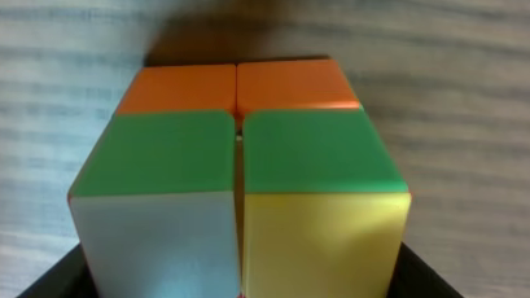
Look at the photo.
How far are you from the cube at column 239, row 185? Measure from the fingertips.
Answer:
Estimated at 3.4 cm.
